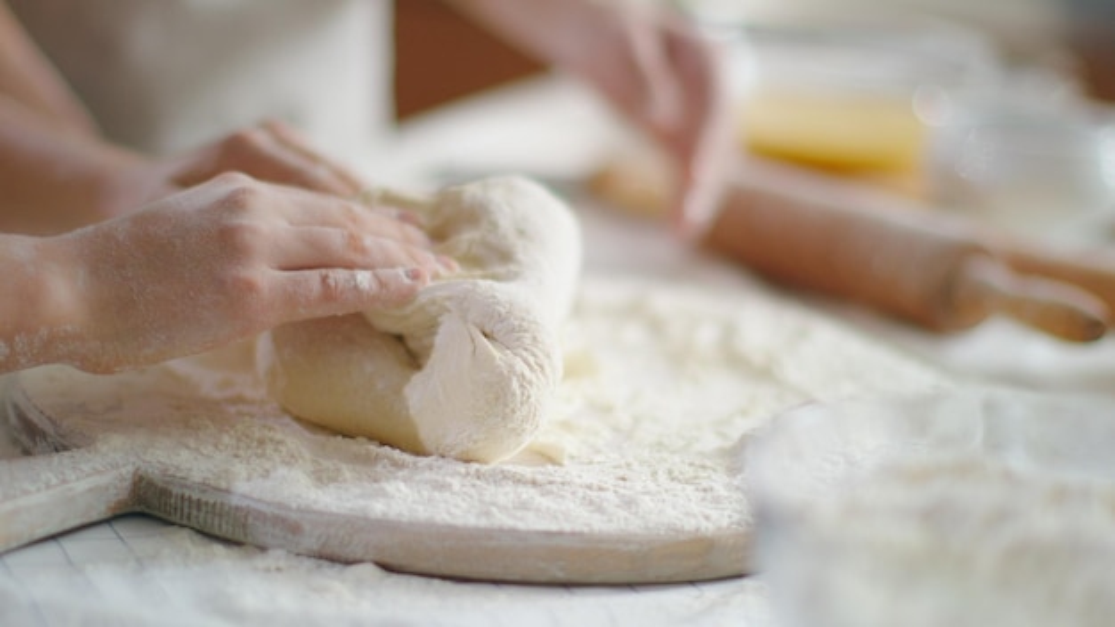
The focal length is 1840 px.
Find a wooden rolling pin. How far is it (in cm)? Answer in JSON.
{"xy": [884, 253], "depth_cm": 107.2}
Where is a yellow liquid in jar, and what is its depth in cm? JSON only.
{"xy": [832, 129], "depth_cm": 129.0}
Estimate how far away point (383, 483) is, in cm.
73.8
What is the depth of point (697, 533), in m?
0.723
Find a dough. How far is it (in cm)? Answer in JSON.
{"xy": [447, 333], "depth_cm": 76.3}
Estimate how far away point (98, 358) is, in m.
0.737
